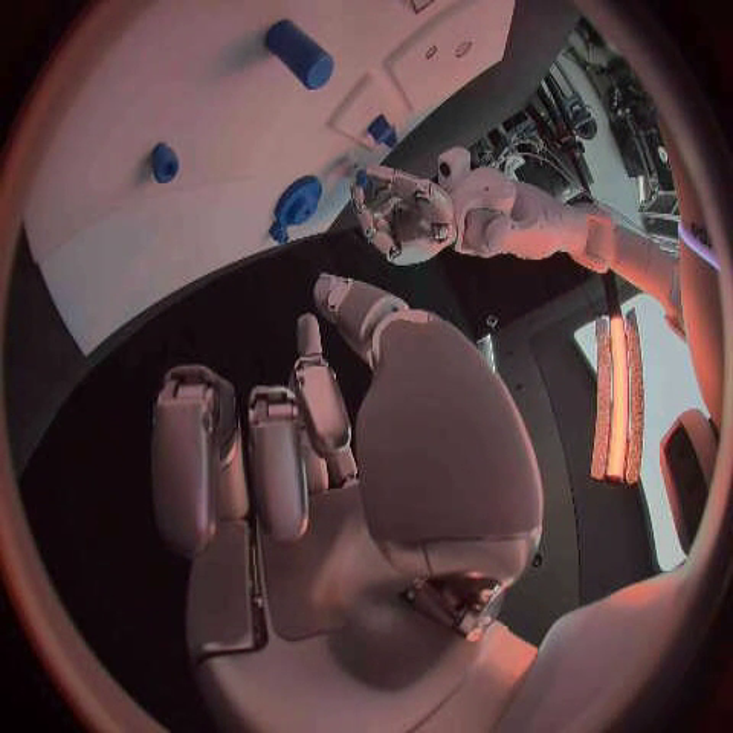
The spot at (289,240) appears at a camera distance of 0.284m.
